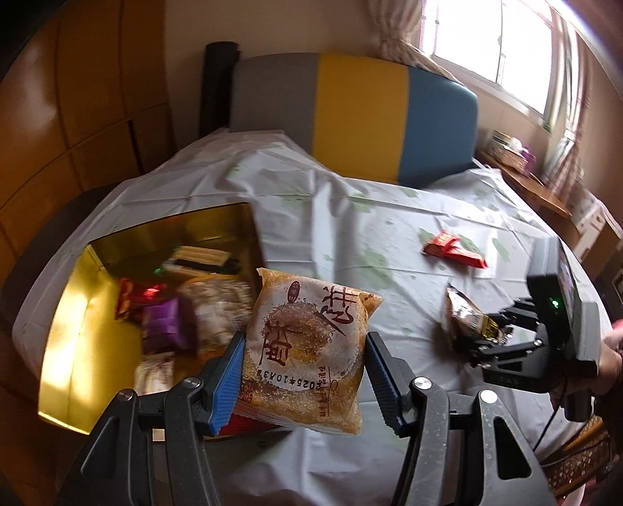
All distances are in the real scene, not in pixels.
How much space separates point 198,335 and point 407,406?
0.18m

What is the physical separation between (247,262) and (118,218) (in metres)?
0.35

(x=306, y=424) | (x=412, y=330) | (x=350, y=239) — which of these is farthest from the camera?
(x=350, y=239)

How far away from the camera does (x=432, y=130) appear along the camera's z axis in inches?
30.90

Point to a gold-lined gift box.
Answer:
(74,330)

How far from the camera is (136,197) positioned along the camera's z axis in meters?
0.43

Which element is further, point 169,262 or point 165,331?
point 169,262

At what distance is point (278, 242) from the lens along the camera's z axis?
32.4 cm

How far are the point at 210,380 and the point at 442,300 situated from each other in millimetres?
286

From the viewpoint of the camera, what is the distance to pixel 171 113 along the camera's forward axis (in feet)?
3.40

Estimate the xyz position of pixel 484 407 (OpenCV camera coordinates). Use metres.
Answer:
(0.060, 0.045, 0.054)

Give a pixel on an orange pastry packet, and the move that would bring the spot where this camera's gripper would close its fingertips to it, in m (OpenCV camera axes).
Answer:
(307, 350), offset (0.001, 0.001, -0.026)

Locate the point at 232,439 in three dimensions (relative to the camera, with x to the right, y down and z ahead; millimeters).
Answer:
(-61, 139, 157)

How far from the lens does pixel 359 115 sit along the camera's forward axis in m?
0.80

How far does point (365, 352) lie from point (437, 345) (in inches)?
6.65

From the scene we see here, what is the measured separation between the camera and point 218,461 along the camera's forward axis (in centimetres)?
14.3

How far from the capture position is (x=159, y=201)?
40.8cm

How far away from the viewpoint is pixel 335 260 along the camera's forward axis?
313mm

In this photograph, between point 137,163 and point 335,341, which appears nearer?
point 335,341
